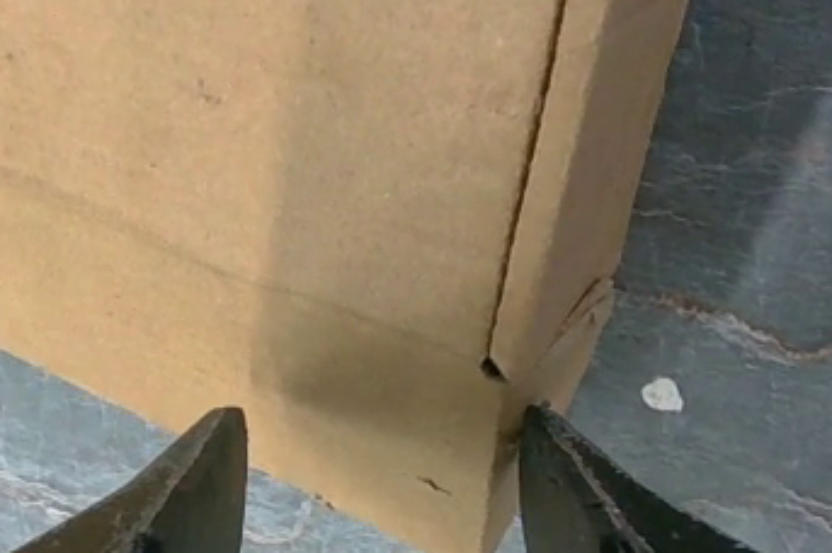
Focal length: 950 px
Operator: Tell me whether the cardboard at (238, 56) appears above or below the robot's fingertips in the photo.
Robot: above
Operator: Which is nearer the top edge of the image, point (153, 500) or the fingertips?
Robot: the fingertips
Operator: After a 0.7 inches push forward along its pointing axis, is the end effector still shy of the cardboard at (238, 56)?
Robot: yes
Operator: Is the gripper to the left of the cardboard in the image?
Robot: no
